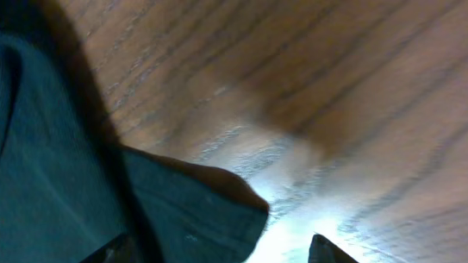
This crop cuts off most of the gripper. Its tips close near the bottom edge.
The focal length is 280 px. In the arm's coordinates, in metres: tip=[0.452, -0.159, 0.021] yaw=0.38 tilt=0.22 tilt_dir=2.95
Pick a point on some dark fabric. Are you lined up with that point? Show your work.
Dark fabric: at (53, 190)
Spot straight below the gripper: (234, 217)
Offset right in the image ~ -0.087 m
Offset up in the image ~ 0.004 m
Image right, in the arm's axes = (cos(yaw), sin(yaw)) = (cos(0.38), sin(0.38)) = (0.929, 0.371)
Image up, in the arm's axes = (-sin(yaw), cos(yaw)) = (-0.371, 0.929)
Move = offset right * image right + offset up * image up = -0.087 * (0.929, 0.371) + 0.004 * (-0.371, 0.929) = (-0.082, -0.029) m
Target = tip + move = (0.452, -0.159) + (-0.082, -0.029) = (0.370, -0.188) m
Length of the move = sqrt((-0.082)**2 + (-0.029)**2) = 0.087 m
Lined up (within 0.02 m)? 0.087 >= 0.02, so no
